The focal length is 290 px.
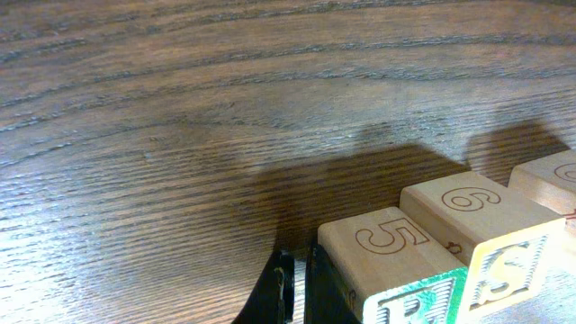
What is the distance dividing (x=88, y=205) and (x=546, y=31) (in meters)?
0.14

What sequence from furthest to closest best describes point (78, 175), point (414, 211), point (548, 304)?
point (548, 304)
point (414, 211)
point (78, 175)

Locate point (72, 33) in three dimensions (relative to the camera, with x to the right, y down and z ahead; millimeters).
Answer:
(-44, -27, 59)

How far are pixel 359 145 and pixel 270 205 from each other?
0.03m

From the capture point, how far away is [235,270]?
94mm

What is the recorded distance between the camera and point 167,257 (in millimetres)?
86

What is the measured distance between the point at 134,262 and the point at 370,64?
3.41 inches

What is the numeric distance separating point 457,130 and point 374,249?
49mm

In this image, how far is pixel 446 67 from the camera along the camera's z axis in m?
0.09

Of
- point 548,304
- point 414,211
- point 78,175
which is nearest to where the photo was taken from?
point 78,175

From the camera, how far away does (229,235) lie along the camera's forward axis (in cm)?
8.8

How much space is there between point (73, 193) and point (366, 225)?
3.22 inches

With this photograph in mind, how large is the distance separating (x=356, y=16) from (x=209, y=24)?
0.120 ft

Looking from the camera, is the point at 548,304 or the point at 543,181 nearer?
the point at 543,181

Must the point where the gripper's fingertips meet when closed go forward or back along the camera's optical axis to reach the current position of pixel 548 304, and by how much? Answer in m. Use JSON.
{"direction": "forward", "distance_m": 0.069}

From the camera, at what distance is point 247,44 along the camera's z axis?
0.07m

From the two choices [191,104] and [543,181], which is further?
[543,181]

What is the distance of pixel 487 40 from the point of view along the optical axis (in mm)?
87

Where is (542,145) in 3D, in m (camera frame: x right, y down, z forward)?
(0.097, -0.007, 0.111)

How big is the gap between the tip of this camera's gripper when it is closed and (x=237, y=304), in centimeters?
2.3

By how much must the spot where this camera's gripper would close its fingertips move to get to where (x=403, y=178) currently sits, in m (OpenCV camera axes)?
(0.040, -0.028, 0.003)

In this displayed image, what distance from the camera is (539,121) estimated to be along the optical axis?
4.16 inches

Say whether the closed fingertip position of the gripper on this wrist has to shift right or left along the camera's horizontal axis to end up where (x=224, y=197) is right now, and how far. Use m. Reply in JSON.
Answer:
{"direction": "left", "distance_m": 0.017}

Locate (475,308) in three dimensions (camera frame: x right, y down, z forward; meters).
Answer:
(0.056, 0.043, 0.086)

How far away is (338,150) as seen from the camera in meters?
0.09

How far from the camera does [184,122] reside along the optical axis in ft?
0.24
